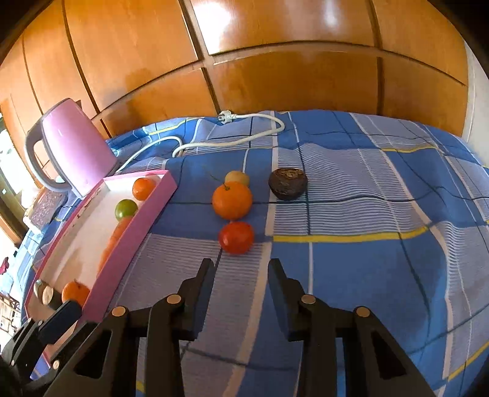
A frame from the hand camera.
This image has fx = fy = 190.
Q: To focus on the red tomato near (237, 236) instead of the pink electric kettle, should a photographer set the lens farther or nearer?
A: nearer
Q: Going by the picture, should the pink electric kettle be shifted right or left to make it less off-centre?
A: right
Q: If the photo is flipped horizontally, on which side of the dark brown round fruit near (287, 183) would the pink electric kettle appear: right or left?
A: right
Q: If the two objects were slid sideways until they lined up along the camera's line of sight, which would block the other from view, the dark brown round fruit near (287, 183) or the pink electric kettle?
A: the dark brown round fruit
